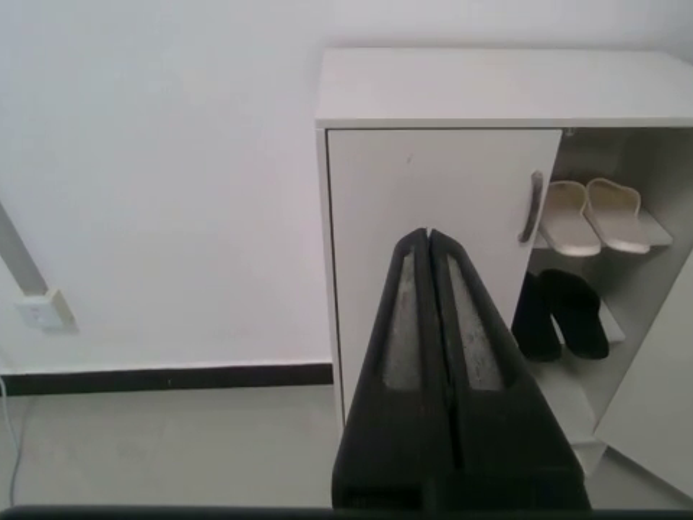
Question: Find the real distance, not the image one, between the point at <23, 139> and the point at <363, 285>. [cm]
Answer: 52.5 cm

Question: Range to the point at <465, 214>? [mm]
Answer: 468 mm

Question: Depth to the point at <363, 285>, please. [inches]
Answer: 20.2 in

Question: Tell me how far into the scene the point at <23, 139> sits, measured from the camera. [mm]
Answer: 688 mm

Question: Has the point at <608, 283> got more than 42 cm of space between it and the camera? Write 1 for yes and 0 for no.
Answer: 1

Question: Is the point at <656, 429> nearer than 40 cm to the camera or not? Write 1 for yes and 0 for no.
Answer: 0

